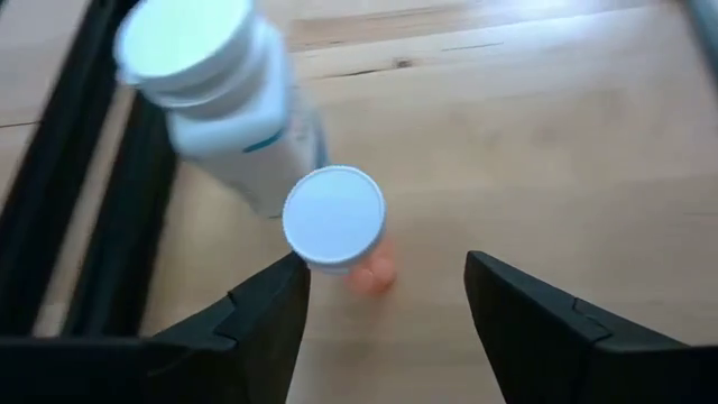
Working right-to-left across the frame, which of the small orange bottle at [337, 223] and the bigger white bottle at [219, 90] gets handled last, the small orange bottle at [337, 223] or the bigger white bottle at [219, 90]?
the bigger white bottle

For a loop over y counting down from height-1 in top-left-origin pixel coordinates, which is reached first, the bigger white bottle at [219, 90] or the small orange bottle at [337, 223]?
the small orange bottle

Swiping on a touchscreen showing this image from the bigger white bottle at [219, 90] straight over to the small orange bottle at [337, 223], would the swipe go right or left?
right

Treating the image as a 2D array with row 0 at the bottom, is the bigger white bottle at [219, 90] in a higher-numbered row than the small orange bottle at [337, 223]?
yes

